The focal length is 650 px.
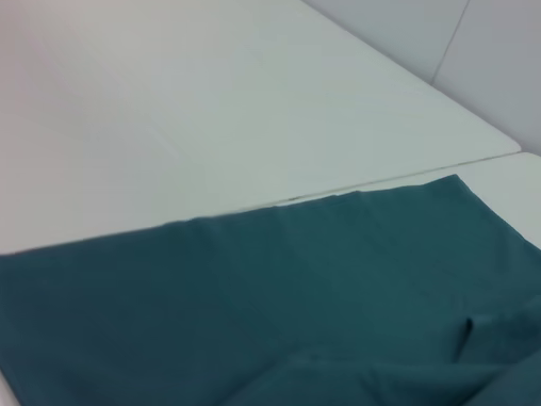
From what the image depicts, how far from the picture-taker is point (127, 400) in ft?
1.205

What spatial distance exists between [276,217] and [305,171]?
0.110 metres

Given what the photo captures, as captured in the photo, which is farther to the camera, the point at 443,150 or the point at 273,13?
the point at 273,13

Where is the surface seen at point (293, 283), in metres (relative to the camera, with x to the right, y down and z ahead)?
(0.018, 0.063, 0.500)

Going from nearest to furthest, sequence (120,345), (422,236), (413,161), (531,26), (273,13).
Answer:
(120,345)
(422,236)
(413,161)
(531,26)
(273,13)

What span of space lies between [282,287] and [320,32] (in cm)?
68.9

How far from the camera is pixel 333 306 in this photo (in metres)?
0.493

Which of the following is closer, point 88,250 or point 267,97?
point 88,250

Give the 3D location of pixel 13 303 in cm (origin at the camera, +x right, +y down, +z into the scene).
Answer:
(-15.8, 6.2, 40.3)

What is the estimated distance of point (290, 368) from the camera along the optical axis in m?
0.425

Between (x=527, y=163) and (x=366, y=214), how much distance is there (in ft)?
1.192

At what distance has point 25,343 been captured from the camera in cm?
38.0

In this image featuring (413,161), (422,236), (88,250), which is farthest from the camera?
(413,161)

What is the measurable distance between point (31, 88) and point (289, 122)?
0.279m

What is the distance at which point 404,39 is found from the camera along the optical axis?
106.9cm

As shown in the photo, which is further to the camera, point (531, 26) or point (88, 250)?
point (531, 26)

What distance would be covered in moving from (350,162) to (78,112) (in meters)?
0.290

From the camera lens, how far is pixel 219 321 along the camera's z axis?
44.2 centimetres

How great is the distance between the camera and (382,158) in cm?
75.2

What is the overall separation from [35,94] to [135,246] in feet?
0.766

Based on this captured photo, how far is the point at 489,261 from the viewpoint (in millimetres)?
614

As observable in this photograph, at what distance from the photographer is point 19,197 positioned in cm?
49.1

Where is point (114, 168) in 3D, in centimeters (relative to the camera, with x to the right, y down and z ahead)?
(-13.4, -2.9, 56.2)
